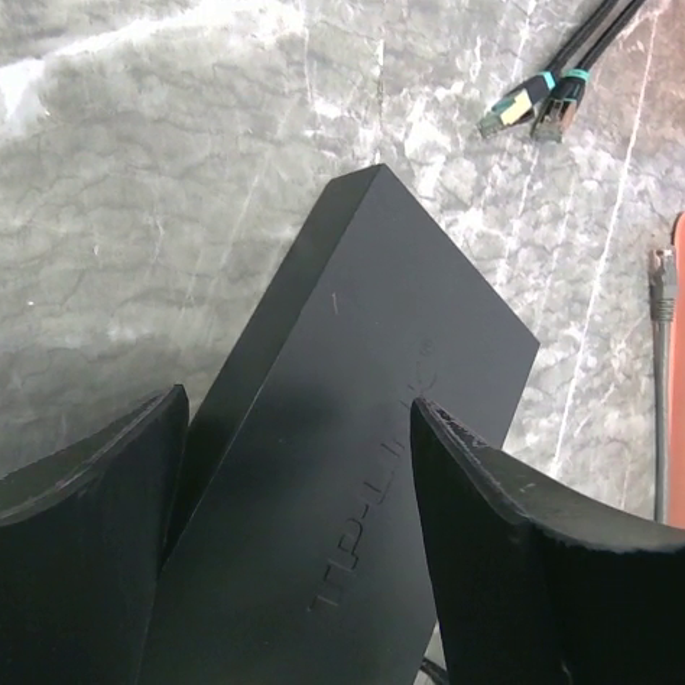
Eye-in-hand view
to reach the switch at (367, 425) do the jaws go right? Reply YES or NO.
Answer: YES
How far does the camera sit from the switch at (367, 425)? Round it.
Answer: 16 centimetres
